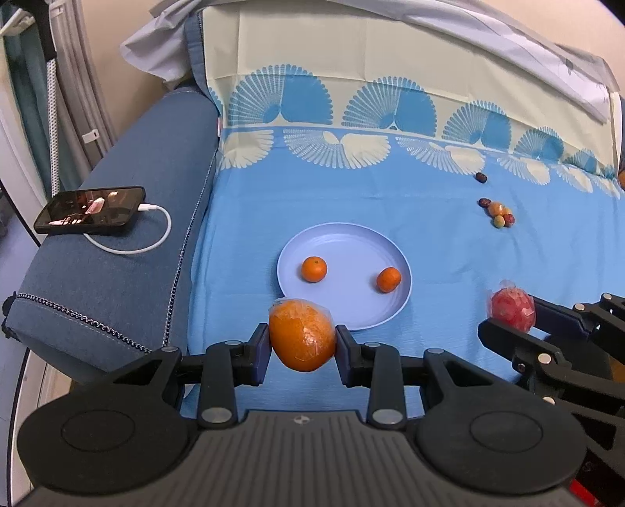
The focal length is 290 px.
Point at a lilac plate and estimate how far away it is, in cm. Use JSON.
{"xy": [354, 252], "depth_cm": 47.7}
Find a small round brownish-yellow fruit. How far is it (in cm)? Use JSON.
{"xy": [313, 268], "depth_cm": 42.7}
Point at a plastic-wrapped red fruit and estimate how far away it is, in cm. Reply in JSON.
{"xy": [511, 303], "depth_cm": 13.4}
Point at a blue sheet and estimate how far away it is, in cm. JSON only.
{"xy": [233, 254], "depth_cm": 47.5}
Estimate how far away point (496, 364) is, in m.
0.34
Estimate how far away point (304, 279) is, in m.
0.44
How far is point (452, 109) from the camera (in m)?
0.69
